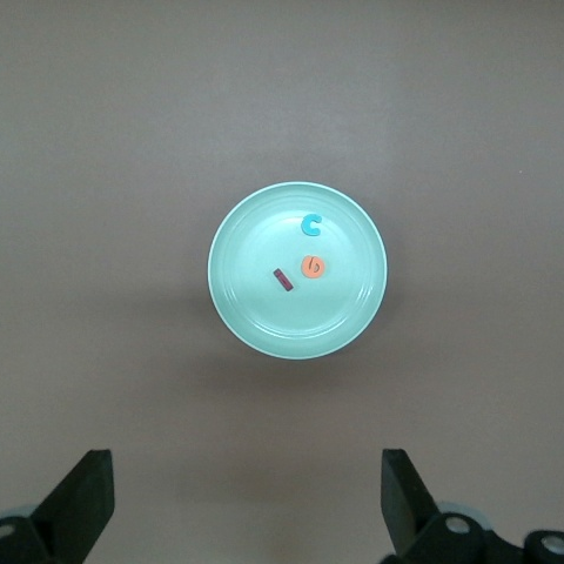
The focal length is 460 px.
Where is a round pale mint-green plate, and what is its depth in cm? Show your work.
Pixel: (306, 322)
Endpoints: (208, 270), (385, 270)
Size in the image = 385 - 208 = 177 px
True size ~ 19.6 cm
Depth = focal length * true size / size in the image = 460 * 19.6 / 177 = 50.9 cm
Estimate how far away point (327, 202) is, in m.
0.504
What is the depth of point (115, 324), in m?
0.538
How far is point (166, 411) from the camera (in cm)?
55.4
